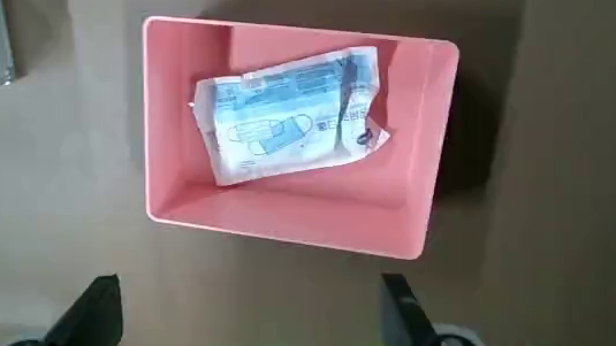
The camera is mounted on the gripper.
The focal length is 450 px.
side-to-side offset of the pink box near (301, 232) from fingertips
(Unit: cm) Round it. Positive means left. -3
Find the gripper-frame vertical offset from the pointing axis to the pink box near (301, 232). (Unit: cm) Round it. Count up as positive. -12
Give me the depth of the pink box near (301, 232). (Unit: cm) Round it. 52
